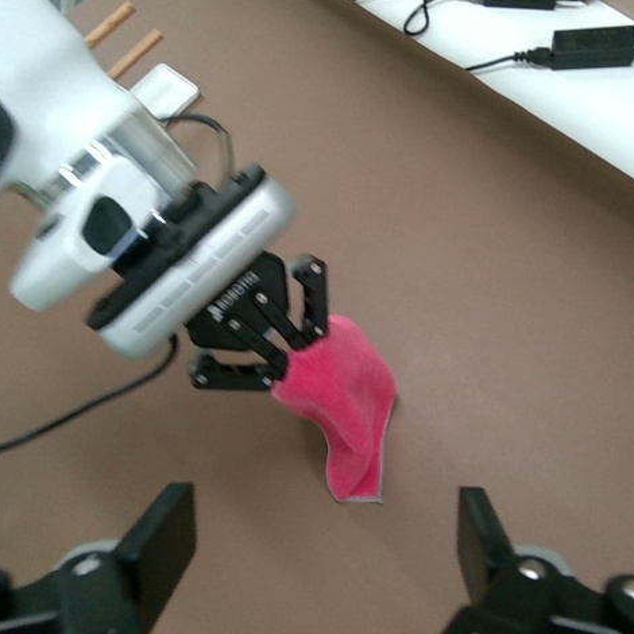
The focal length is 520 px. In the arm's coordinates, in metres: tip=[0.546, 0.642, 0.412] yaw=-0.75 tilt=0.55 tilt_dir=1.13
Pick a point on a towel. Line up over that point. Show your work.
Towel: at (346, 390)
Going straight down, the gripper lands at: (428, 524)
Error right in the image ≈ -0.051 m
Error up in the image ≈ 0.104 m
Image right, in the arm's axes = (cos(yaw), sin(yaw)) = (cos(-0.75), sin(-0.75)) = (0.732, -0.682)
Image up, in the arm's axes = (-sin(yaw), cos(yaw)) = (0.682, 0.732)
Move = error right × image right + error up × image up = -0.051 × (0.732, -0.682) + 0.104 × (0.682, 0.732) = (0.034, 0.111) m
Goal = tip + move = (0.546, 0.642) + (0.034, 0.111) = (0.580, 0.753) m
Length of the move = √(0.034² + 0.111²) = 0.116 m
Lined up to begin with (within 0.02 m)? 0.116 ≥ 0.02, so no
